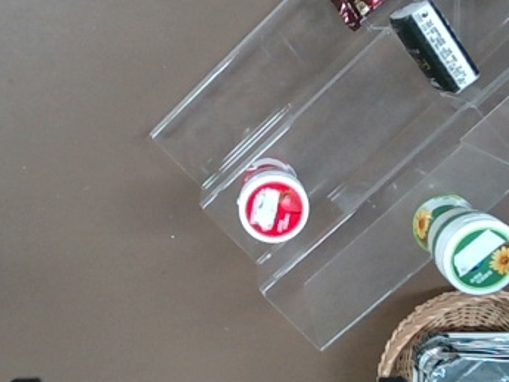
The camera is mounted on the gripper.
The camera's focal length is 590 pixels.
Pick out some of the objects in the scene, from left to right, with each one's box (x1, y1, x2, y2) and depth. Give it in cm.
white red cup: [238, 158, 310, 243]; 41.0 cm
chocolate bar: [389, 1, 479, 93]; 40.1 cm

